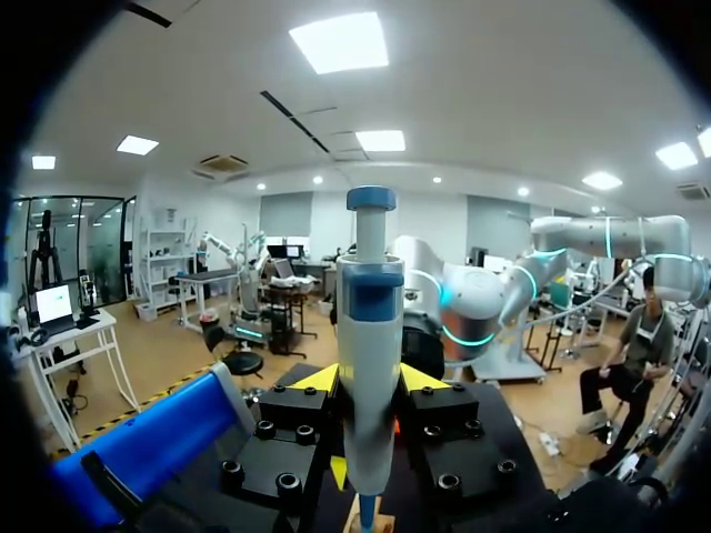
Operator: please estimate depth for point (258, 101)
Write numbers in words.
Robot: one hundred sixty-five centimetres
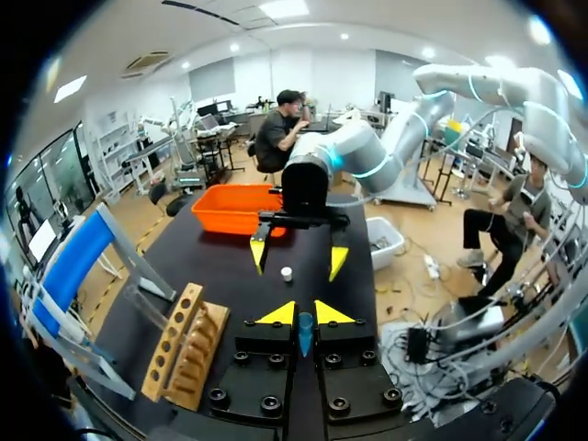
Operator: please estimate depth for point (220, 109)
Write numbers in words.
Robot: four hundred thirty-six centimetres
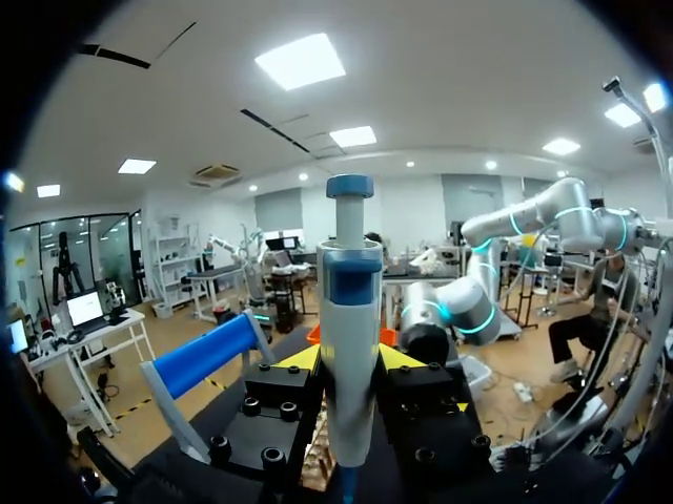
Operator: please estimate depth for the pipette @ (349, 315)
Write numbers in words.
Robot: eight centimetres
